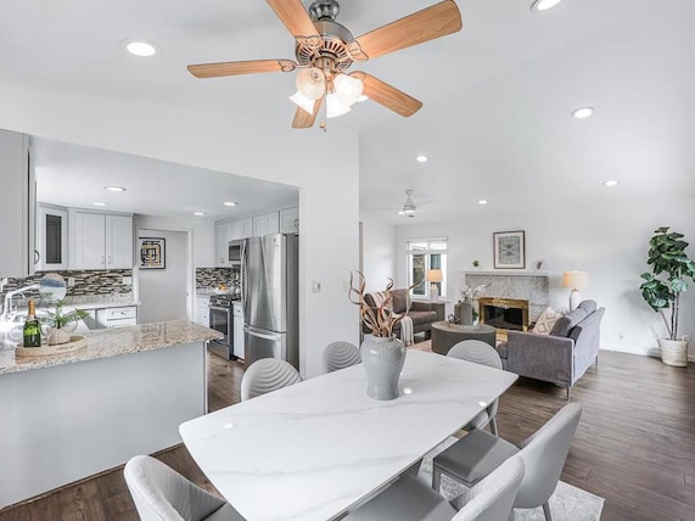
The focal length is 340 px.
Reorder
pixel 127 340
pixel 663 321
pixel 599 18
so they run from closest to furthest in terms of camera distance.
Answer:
1. pixel 599 18
2. pixel 127 340
3. pixel 663 321

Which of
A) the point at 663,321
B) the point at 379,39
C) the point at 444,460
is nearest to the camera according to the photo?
the point at 379,39

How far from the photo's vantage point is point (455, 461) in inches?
63.1

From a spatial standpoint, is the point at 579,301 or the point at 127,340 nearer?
the point at 127,340

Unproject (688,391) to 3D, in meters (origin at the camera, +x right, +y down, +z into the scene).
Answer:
(3.61, 1.39, 3.58)

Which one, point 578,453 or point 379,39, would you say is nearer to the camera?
point 379,39

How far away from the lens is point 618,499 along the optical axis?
200 centimetres

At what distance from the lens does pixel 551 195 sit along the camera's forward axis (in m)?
5.22

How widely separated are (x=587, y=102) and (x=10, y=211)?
4.22m

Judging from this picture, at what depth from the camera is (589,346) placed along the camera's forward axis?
403cm

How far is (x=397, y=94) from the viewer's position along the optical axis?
1.75m

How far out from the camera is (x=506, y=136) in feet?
12.4

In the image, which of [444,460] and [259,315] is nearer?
[444,460]

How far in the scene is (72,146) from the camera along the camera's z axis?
215cm

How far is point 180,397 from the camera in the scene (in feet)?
8.71

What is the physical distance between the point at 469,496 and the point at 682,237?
5.62m

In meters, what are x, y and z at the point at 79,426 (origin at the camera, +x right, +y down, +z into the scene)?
(-1.71, 1.06, 2.23)

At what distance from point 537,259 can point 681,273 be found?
1960 mm

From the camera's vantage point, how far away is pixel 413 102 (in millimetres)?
1816

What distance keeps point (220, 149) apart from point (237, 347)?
9.68 ft

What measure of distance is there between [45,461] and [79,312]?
0.90 metres

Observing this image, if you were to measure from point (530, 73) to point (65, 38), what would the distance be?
9.98ft

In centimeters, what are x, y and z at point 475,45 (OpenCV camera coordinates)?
(78, -131, 209)
